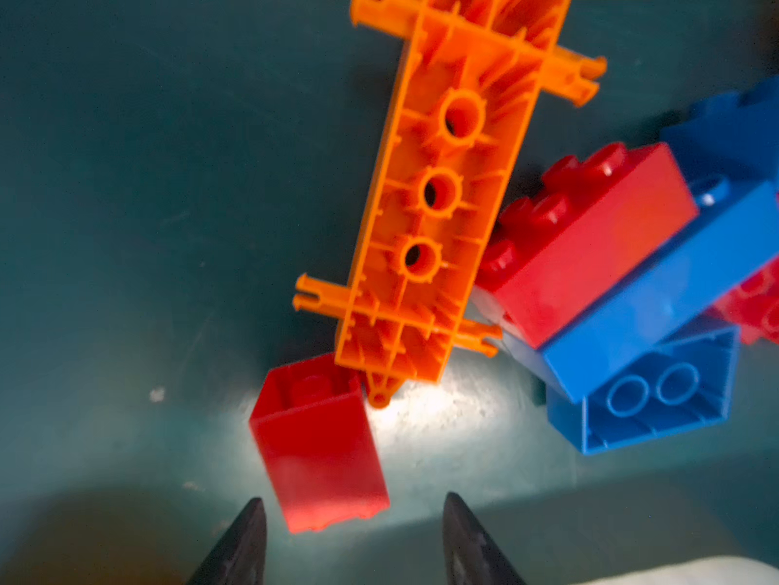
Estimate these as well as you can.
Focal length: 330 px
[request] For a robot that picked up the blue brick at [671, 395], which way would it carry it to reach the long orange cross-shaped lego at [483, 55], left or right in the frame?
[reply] left
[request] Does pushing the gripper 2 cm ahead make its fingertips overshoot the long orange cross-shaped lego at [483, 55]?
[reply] no
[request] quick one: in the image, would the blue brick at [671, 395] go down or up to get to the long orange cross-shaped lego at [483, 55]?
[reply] up
